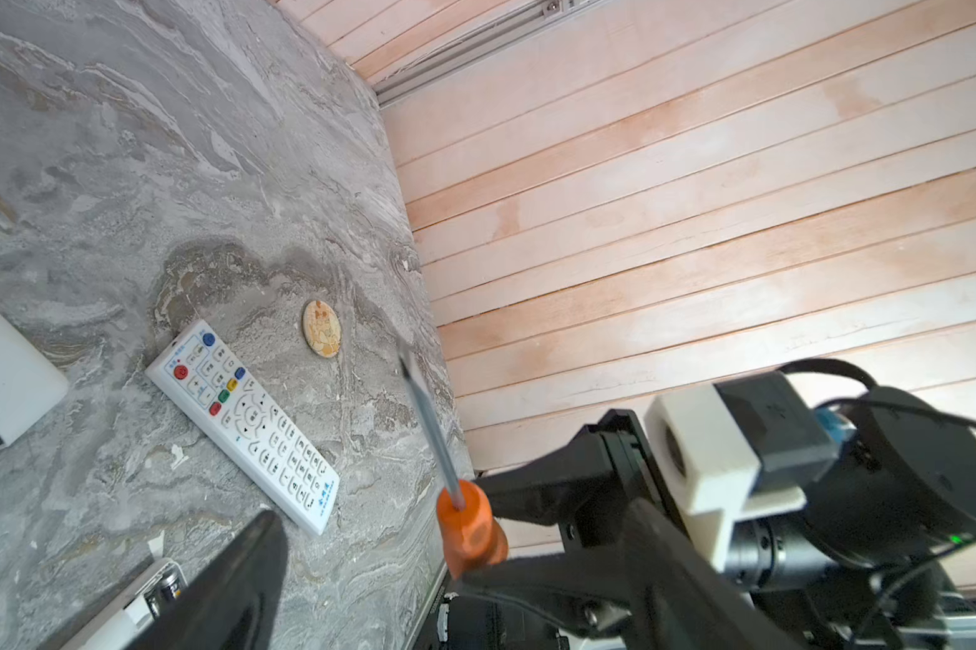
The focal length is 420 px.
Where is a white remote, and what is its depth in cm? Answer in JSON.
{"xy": [201, 375], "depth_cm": 28.2}
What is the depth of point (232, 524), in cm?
29.3
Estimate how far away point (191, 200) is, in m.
0.330
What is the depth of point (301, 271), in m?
0.438
